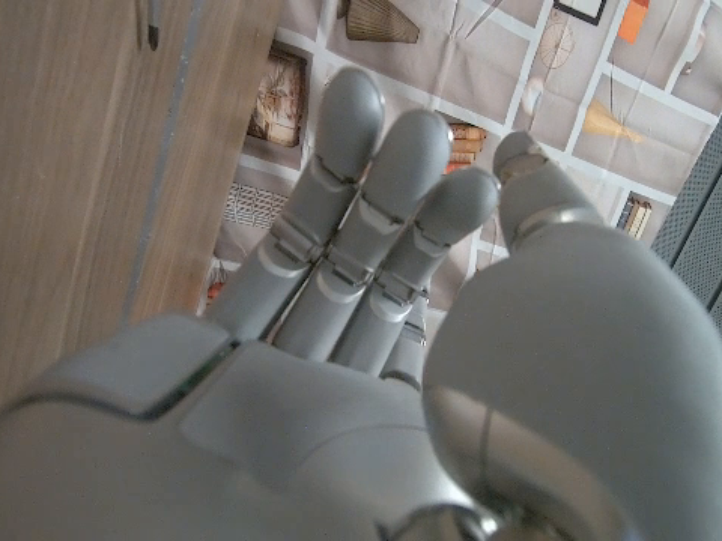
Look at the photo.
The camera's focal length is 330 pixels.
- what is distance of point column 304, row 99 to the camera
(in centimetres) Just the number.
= 57.5
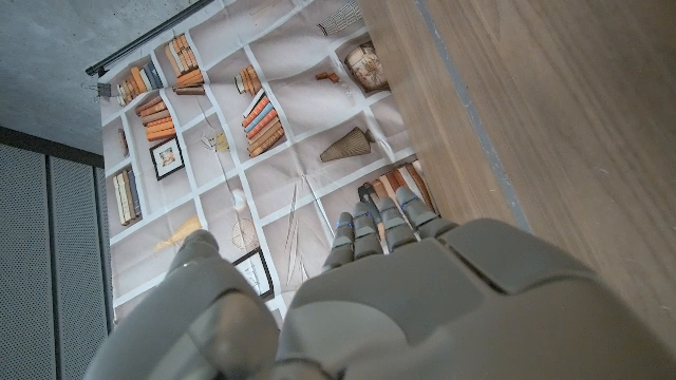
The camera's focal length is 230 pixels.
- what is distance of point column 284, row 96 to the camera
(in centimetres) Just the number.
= 62.3
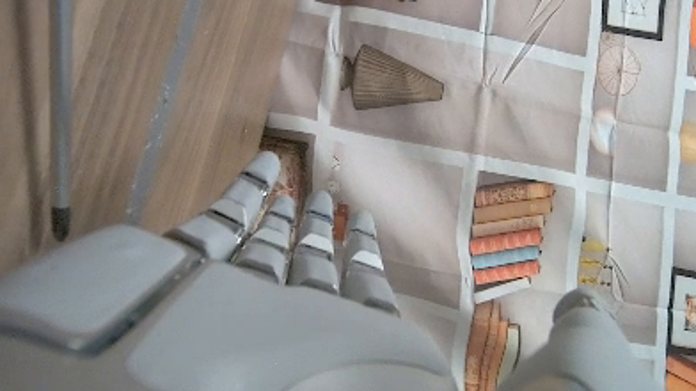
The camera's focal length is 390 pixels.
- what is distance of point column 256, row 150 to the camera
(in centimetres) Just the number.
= 47.8
